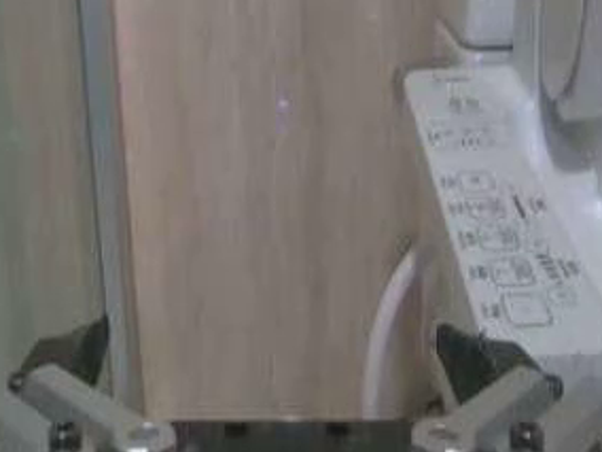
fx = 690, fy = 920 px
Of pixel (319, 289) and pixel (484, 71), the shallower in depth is pixel (484, 71).
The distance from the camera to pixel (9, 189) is 67 cm.
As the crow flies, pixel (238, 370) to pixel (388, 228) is 23 cm.
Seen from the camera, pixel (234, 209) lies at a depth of 82 cm.
